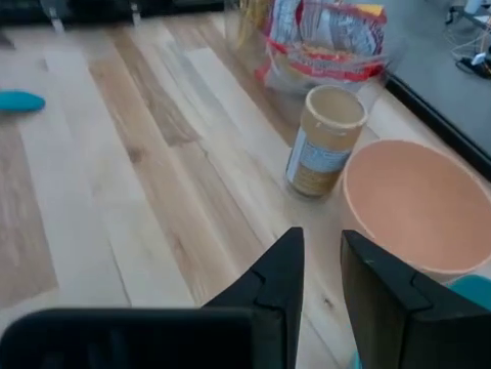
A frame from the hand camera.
[request] Hooking the teal spoon at pixel <2, 100> and towing it rightward across the picture would take it which way, toward the centre or away from the centre?
[reply] Toward the centre.
[request] For the slowest grab of the teal spoon at pixel <2, 100>, should the gripper parked at the left or right edge of the picture be used?
[reply] Right.
